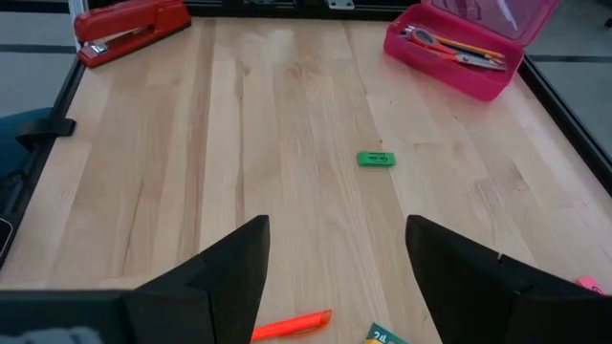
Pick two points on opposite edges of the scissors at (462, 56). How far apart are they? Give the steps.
Physical size ~ 15.8 cm
Endpoints: (410, 33), (492, 69)
Size in the image = sqrt((492 - 410)**2 + (69 - 33)**2) = 90 px
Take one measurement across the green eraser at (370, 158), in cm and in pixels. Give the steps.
Physical size ~ 5.0 cm
Endpoints: (357, 158), (394, 158)
Size in the image = 394 - 357 = 37 px
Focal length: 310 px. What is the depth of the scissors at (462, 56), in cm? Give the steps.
Depth = focal length * physical size / size in the image = 310 * 15.8 / 90 = 54.4 cm
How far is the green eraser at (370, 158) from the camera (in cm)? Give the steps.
Depth = focal length * physical size / size in the image = 310 * 5.0 / 37 = 41.9 cm
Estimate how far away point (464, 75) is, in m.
0.487
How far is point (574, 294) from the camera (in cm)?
5.5
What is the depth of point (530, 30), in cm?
55.8
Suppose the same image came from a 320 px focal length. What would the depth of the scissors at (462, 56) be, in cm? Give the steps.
Depth = focal length * physical size / size in the image = 320 * 15.8 / 90 = 56.2 cm
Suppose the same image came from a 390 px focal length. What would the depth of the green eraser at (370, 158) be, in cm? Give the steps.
Depth = focal length * physical size / size in the image = 390 * 5.0 / 37 = 52.7 cm
